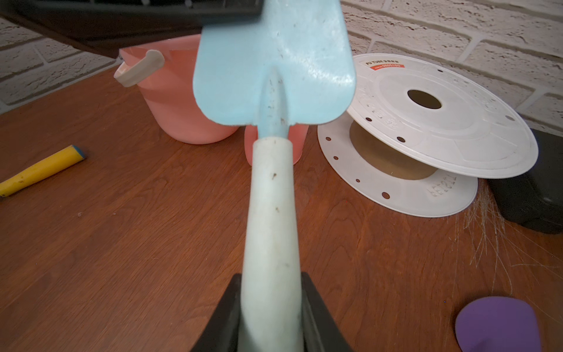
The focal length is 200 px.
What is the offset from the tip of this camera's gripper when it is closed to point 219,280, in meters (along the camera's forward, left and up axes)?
(0.145, 0.066, -0.071)

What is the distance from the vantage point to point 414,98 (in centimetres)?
33.0

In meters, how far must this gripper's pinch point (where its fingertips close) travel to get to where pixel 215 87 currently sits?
0.099

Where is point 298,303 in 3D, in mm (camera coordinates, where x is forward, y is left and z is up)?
(74, -9, -45)

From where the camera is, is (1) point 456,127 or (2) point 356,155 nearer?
(1) point 456,127

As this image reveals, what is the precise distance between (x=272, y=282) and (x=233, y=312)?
0.017m

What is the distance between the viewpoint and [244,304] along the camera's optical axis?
0.074 m

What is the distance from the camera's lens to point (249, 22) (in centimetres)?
10.7

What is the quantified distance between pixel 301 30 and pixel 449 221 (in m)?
0.362

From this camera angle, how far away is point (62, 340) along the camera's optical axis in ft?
0.654

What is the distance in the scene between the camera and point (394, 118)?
0.937 ft

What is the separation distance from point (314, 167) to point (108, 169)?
1.119 ft

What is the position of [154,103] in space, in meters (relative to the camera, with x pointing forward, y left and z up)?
(0.297, 0.177, 0.098)

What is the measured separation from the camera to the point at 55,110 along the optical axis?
1.284 ft

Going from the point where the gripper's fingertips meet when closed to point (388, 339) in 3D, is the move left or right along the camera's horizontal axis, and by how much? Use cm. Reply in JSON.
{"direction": "right", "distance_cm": 12.8}

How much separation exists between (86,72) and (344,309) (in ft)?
2.525

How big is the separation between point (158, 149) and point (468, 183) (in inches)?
21.84

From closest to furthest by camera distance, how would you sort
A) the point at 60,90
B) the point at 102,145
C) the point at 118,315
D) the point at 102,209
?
the point at 118,315 → the point at 102,209 → the point at 102,145 → the point at 60,90

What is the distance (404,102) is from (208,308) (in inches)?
15.13

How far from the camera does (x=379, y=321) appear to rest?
0.227m

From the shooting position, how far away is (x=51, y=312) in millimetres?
211

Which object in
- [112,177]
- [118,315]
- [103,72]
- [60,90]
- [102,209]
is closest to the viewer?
[118,315]

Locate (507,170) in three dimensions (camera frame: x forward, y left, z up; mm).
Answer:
(240, -286, 3)

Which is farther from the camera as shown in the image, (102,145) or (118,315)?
(102,145)

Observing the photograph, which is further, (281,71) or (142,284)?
(142,284)

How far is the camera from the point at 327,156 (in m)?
0.367

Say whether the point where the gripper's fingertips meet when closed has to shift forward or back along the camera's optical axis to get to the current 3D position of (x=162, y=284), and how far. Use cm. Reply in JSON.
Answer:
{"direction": "forward", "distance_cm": 13.8}
